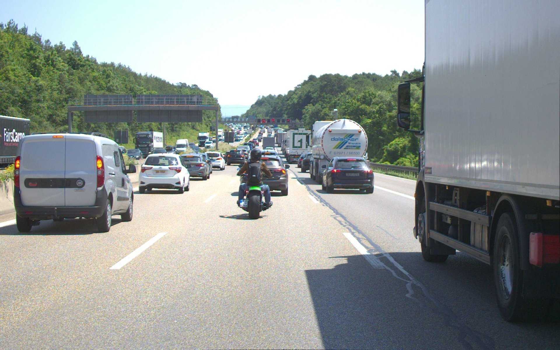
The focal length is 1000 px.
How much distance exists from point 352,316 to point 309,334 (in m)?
1.09

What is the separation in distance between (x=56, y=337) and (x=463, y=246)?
5.31 metres

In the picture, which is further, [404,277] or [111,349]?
[404,277]

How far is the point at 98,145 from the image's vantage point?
1816 cm

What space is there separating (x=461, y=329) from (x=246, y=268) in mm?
4912

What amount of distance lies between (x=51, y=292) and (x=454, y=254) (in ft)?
17.4

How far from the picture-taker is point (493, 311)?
9771mm

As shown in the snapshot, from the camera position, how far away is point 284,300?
406 inches

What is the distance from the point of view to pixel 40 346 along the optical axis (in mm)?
7884

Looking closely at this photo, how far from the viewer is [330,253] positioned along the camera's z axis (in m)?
15.3

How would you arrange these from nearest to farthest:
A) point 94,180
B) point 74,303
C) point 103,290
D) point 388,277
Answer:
point 74,303, point 103,290, point 388,277, point 94,180

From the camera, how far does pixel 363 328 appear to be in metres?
8.75

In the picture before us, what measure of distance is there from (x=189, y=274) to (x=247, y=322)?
3655 millimetres

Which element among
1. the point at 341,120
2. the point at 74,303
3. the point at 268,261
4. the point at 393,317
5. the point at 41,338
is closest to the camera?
the point at 41,338

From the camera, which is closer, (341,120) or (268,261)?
(268,261)

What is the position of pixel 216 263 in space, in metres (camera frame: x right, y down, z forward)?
(-0.85, 1.26, 13.75)

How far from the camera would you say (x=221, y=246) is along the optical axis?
16.2 meters

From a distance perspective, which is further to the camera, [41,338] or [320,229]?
[320,229]

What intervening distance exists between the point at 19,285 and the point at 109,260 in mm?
2724

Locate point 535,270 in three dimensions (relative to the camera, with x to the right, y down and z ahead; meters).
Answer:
(2.12, 0.81, 8.24)

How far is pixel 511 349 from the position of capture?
7915 millimetres

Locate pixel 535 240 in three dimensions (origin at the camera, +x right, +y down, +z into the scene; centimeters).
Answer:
(214, 57, 829)

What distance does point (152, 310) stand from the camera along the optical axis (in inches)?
387
